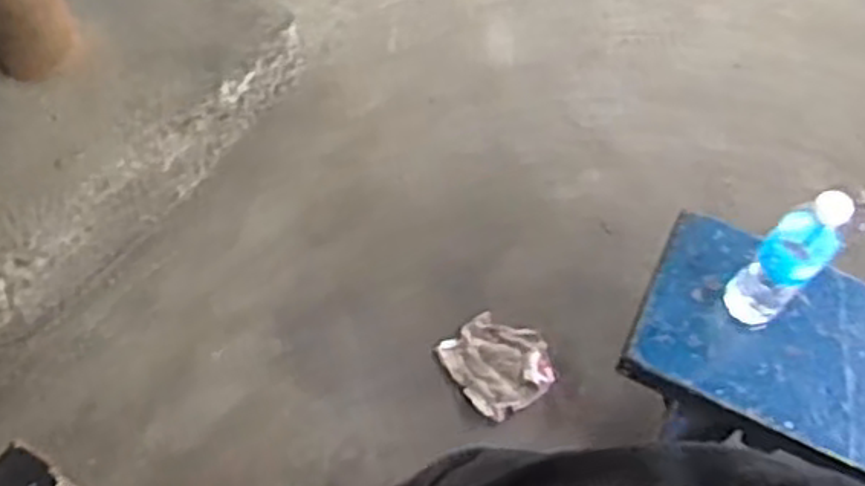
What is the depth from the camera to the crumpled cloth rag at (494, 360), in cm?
151.6
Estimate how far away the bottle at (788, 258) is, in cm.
98.4
